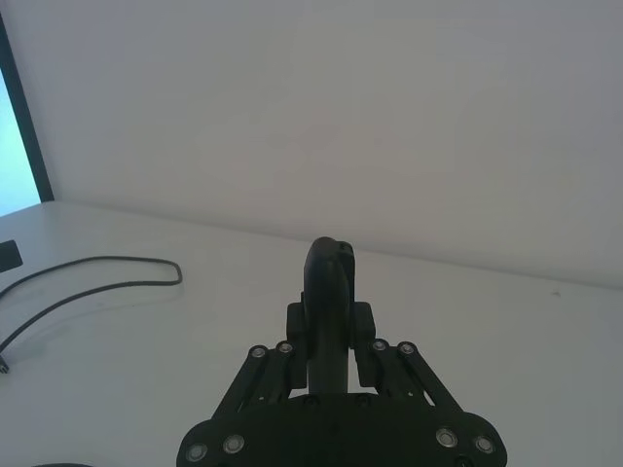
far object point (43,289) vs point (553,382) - point (43,289)
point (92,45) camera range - 0.593 meters
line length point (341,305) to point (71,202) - 0.740 meters
